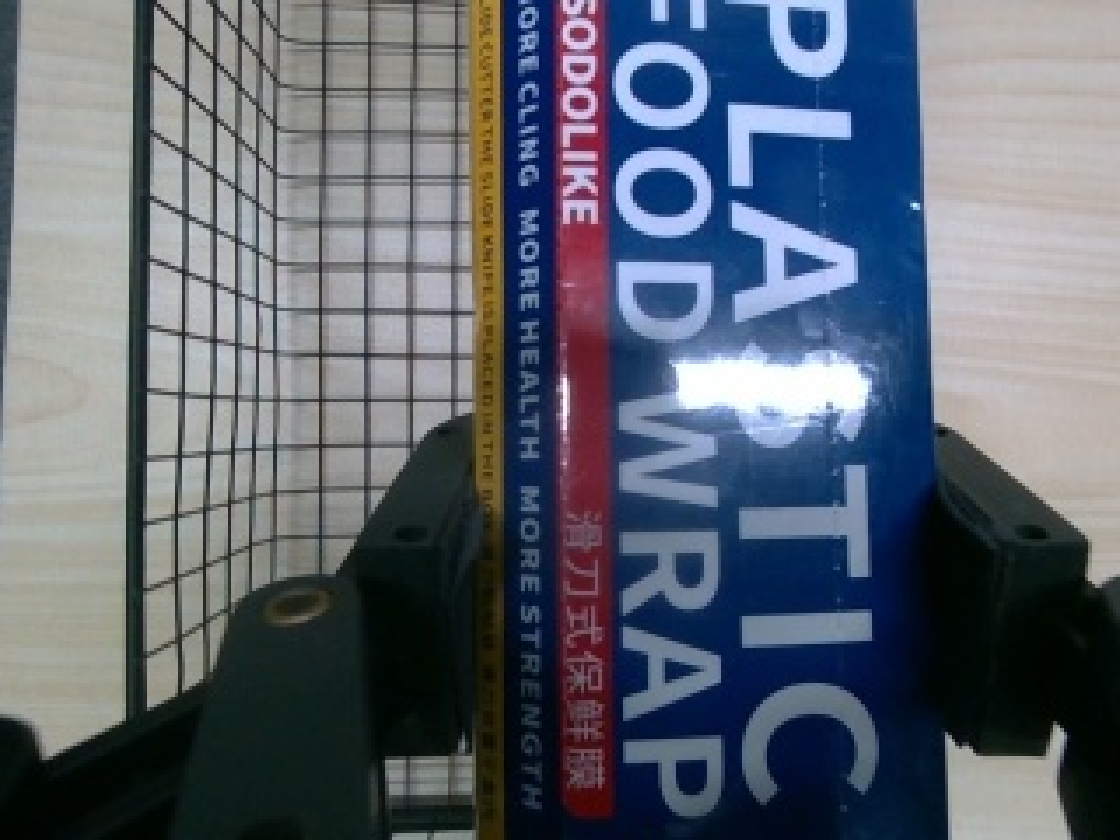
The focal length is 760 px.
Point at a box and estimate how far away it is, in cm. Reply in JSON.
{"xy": [705, 407], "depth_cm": 8.2}
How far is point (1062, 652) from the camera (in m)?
0.072
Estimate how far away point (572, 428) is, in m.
0.081
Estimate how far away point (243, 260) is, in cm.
21.7
